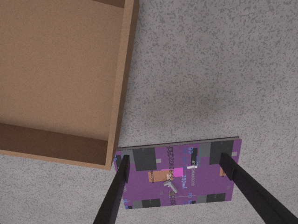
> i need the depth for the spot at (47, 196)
Roughly 30.8 centimeters.
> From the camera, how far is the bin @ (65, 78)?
The camera is 20.9 centimeters from the bin @ (65, 78).
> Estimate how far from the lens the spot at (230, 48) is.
Depth: 19.9 centimeters.
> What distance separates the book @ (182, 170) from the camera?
Roughly 27.2 centimeters.
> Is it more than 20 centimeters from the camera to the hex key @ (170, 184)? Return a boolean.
true
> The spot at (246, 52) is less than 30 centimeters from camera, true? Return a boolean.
true
